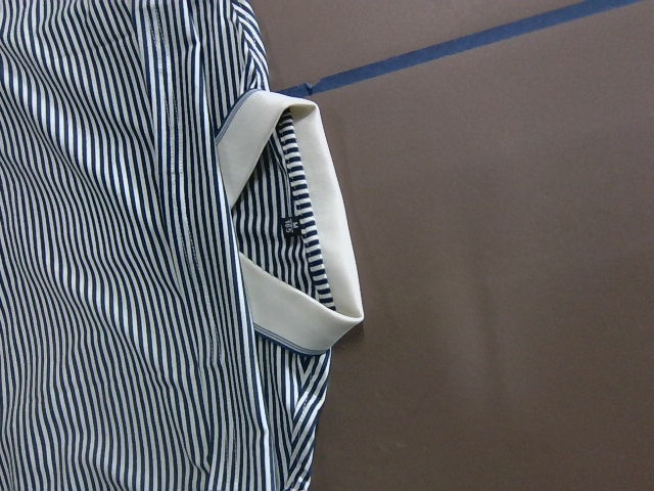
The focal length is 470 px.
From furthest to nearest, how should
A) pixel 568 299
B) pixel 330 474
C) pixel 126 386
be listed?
pixel 126 386
pixel 330 474
pixel 568 299

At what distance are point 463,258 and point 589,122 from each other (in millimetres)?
117

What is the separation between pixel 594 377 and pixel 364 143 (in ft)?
0.691

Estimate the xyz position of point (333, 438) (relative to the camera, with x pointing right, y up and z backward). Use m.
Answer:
(0.004, -0.132, -0.322)

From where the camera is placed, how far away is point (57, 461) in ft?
1.183

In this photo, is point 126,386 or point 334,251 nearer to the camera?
point 334,251

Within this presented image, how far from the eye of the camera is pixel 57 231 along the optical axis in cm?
37.4

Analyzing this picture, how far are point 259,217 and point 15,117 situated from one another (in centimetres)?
22.4

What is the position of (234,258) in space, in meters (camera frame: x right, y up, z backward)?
(-0.065, -0.010, -0.329)

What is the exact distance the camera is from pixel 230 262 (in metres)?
0.328

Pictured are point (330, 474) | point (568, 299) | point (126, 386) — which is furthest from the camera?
point (126, 386)

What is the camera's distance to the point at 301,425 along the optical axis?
0.317 meters

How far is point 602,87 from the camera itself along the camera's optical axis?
0.983ft

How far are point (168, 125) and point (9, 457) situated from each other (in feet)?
0.945

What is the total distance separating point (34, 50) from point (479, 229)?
0.376 metres

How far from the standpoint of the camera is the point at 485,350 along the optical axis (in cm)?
30.6

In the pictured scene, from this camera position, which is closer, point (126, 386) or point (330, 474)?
point (330, 474)

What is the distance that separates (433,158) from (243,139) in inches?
5.22

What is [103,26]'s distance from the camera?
0.370 m

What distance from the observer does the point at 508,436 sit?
0.301 m

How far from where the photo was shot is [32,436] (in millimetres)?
363

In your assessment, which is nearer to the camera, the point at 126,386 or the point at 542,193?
the point at 542,193

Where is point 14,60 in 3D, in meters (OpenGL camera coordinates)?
(-0.256, 0.150, -0.384)
